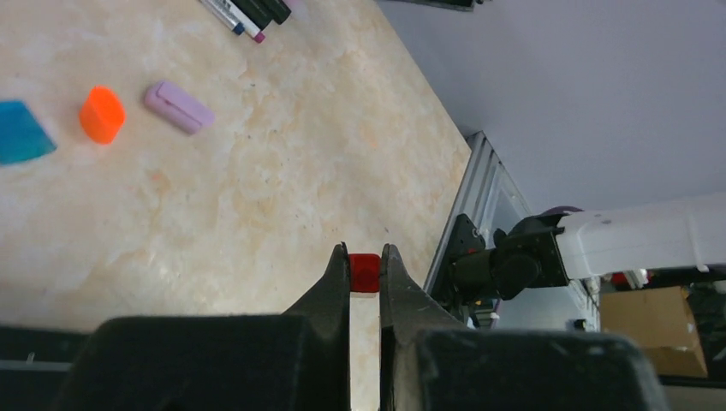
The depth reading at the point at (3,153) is 19.7 cm.
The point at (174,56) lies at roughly 29.2 cm from the camera.
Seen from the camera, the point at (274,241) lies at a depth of 31.5 cm.
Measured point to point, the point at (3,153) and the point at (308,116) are 23.7 cm apart.
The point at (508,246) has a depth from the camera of 40.8 cm.
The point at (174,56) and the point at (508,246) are 36.9 cm apart.
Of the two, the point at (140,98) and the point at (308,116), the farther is the point at (308,116).
